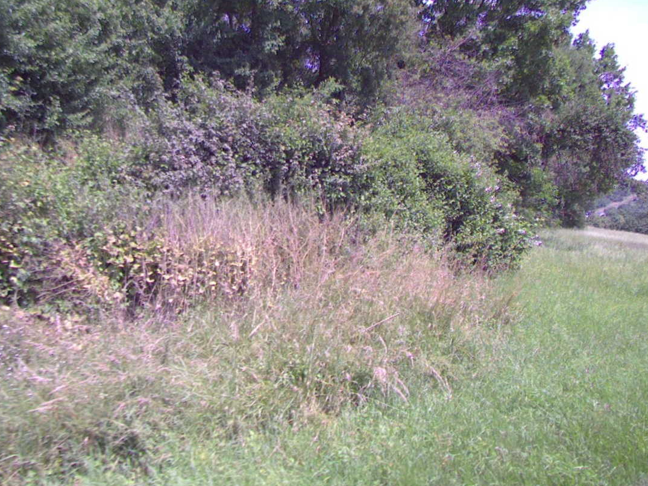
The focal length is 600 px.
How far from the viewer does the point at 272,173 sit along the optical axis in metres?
8.45

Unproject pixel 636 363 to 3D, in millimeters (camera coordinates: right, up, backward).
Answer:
(3613, -1367, -7551)

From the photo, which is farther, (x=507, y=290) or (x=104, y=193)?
(x=507, y=290)

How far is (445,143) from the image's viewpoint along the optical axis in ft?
40.4

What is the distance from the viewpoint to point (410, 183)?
34.5 feet

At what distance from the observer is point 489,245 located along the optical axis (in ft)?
41.2

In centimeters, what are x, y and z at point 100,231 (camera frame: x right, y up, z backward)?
(-241, 12, -622)

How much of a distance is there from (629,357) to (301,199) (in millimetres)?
4581

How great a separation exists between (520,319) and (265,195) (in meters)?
4.17

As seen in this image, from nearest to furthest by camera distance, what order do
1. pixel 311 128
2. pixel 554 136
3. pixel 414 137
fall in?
pixel 311 128 → pixel 414 137 → pixel 554 136

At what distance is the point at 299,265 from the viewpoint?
300 inches

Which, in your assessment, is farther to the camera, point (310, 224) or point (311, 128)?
point (311, 128)

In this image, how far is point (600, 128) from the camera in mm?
28851

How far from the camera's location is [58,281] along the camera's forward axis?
612 cm

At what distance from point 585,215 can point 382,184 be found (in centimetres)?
6326

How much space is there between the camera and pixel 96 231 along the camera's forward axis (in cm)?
623

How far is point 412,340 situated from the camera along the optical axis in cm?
672

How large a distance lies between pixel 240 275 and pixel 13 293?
2.48 metres

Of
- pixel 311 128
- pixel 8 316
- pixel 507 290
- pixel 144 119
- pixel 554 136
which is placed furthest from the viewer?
pixel 554 136

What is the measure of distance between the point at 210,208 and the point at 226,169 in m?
0.92

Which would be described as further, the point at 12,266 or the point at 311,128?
the point at 311,128

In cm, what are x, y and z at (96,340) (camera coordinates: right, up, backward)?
(-239, -99, -603)

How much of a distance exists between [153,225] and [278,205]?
1959mm
